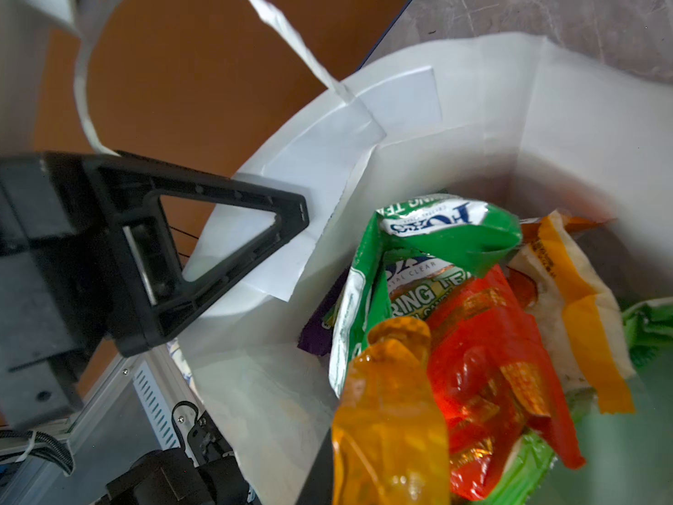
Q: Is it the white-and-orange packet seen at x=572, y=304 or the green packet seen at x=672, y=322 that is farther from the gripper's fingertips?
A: the green packet
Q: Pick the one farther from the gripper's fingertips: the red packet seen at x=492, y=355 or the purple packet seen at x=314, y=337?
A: the purple packet
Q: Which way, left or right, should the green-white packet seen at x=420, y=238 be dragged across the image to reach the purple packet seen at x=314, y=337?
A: left
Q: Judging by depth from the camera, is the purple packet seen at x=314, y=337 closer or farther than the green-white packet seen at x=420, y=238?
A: farther
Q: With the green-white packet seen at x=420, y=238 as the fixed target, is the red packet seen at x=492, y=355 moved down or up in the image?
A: up
